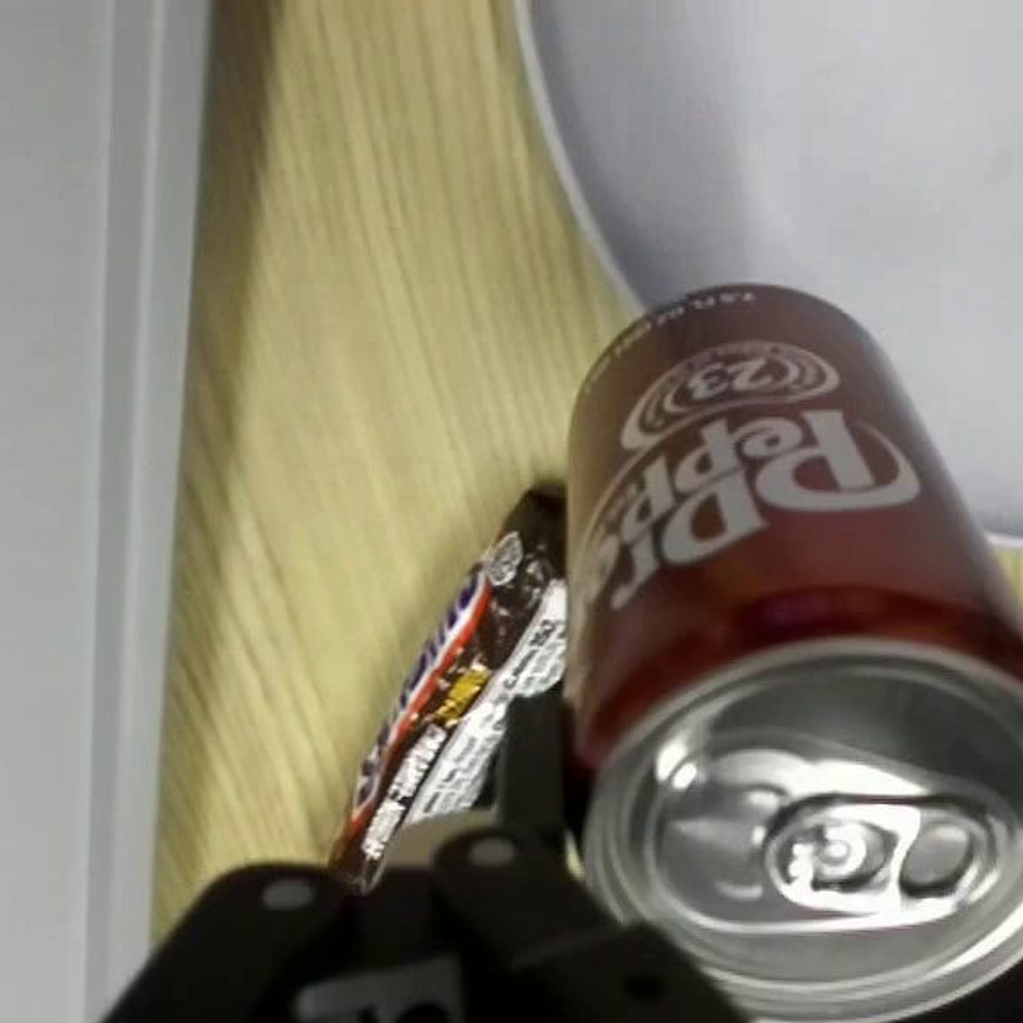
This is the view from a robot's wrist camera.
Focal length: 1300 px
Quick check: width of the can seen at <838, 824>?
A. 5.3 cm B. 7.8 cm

A

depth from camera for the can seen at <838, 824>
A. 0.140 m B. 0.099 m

A

